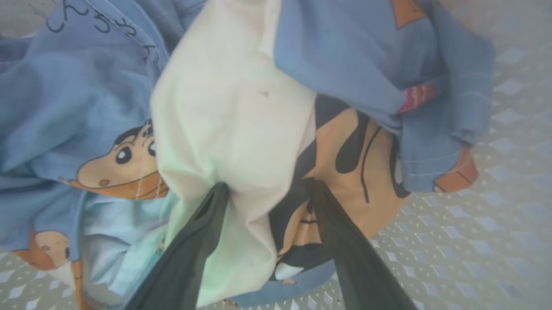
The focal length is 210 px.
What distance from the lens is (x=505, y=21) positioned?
0.461ft

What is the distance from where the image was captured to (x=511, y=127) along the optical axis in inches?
6.30

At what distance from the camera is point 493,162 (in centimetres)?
16.4

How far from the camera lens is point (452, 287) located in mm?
181

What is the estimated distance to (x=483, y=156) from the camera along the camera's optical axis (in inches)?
6.32

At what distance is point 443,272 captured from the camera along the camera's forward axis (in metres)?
0.177

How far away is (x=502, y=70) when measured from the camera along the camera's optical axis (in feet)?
0.486

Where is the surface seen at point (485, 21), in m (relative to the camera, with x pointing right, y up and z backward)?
(0.147, 0.091, -0.138)

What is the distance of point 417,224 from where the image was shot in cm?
16.3

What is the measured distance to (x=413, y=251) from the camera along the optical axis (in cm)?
16.8
